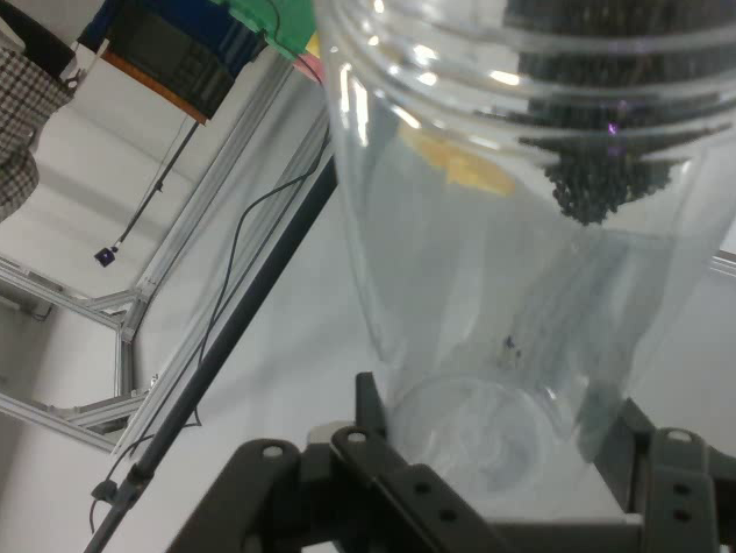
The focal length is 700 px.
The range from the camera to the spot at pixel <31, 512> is 2.48 m.
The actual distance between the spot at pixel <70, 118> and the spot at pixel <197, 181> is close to 0.57 m.
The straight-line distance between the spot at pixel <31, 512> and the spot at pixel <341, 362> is 1.67 m.
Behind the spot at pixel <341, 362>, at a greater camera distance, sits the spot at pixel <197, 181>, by 1.74 m.
